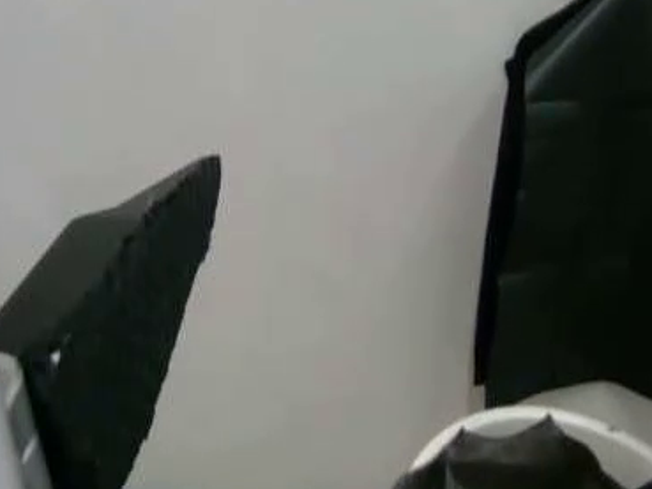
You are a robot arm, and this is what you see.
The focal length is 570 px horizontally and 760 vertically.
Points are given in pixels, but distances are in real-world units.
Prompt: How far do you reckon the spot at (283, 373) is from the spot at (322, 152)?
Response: around 18.5 cm

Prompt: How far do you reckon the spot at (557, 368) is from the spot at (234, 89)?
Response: around 38.1 cm

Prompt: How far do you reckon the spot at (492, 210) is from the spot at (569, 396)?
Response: around 19.8 cm

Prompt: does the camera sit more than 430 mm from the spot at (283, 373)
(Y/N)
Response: Y

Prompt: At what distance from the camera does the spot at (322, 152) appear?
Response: around 53.7 cm

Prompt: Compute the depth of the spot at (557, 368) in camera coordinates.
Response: around 57.8 cm

